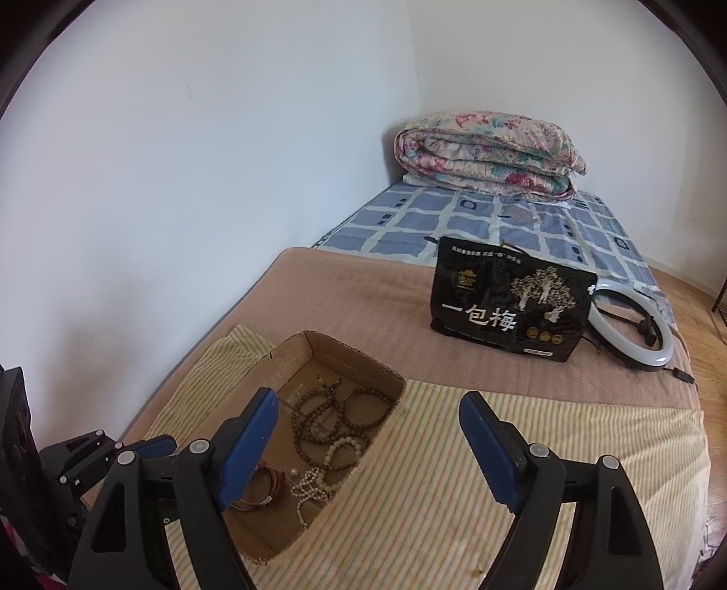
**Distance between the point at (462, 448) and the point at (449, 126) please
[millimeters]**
995mm

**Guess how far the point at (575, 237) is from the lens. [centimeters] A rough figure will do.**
66cm

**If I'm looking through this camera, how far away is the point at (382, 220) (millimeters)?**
814mm

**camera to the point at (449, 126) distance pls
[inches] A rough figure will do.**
31in

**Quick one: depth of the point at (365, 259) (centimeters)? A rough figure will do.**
60cm

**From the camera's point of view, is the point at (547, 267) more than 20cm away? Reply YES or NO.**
YES

